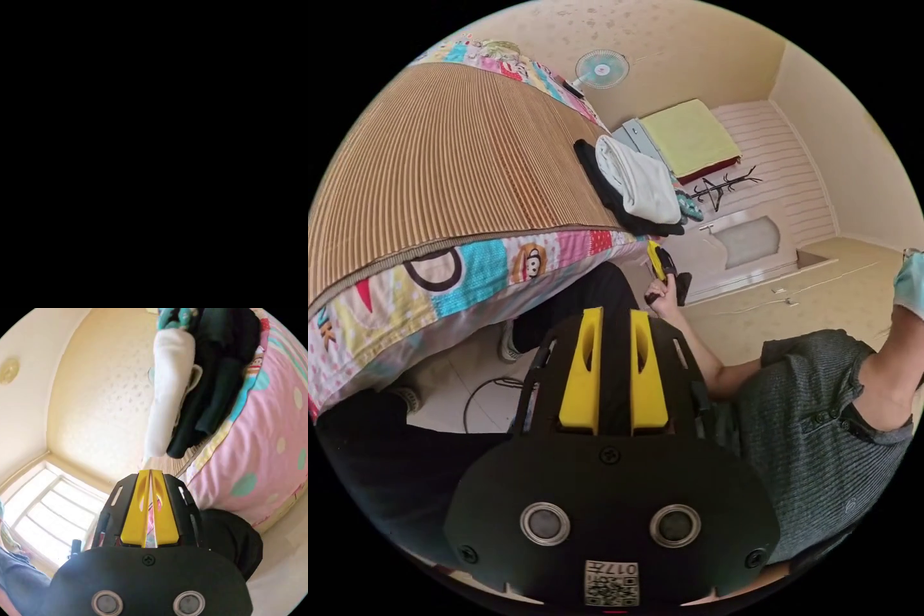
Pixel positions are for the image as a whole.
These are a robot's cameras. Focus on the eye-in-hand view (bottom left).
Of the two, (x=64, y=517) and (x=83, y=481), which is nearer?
(x=64, y=517)

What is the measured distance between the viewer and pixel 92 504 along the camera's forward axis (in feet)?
6.698

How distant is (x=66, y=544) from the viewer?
1184 mm

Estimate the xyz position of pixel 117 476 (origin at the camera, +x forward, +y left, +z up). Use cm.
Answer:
(227.5, 76.6, -31.0)

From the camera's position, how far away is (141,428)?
5.533 ft

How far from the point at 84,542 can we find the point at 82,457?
1.696 m

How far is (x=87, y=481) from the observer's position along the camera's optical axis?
215.2cm

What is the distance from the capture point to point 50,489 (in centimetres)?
173.4

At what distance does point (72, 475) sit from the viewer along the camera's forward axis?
207.5 centimetres

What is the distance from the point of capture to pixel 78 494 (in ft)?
6.721

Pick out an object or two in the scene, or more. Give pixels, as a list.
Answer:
- white long pants (168, 386)
- bright window (56, 517)
- black garment (216, 377)

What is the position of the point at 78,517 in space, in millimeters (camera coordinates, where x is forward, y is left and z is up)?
(1673, 1457, -1034)

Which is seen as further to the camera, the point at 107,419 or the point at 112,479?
the point at 112,479

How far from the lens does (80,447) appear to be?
2025mm

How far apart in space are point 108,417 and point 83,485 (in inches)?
60.95

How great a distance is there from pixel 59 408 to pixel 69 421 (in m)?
0.372

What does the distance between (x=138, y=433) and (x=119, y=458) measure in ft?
2.075
